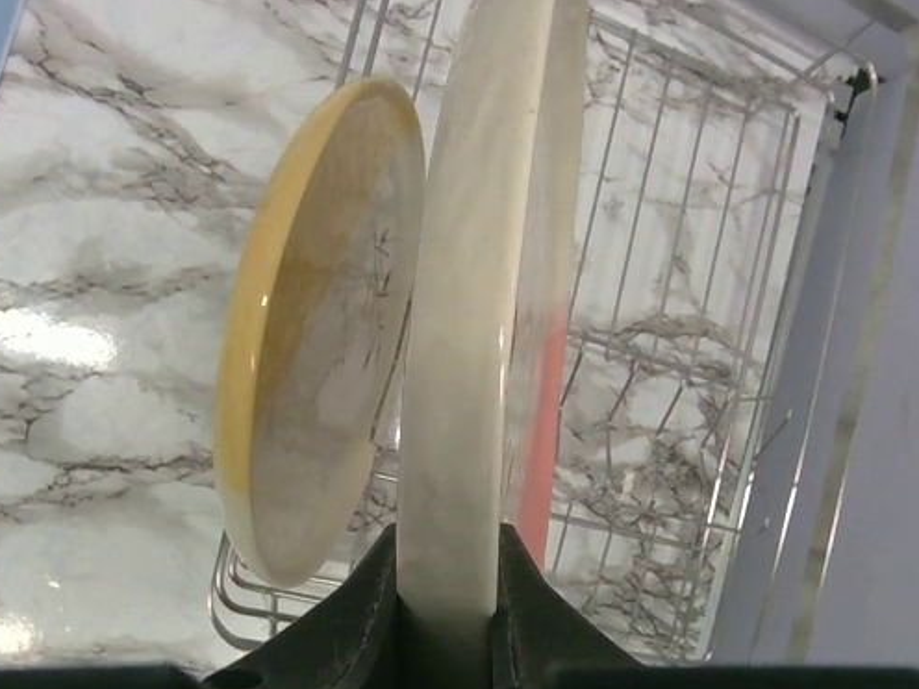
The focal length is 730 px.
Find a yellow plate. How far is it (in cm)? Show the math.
Pixel: (327, 263)
Edges: (275, 584), (354, 84)
Size in the image = √((354 − 275)² + (584 − 84)²) = 506 px
Physical size ≈ 17.6 cm
Depth = focal length × physical size ÷ size in the image = 730 × 17.6 ÷ 506 = 25.4 cm
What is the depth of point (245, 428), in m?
0.215
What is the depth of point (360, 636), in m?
0.089
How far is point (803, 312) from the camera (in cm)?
51.7
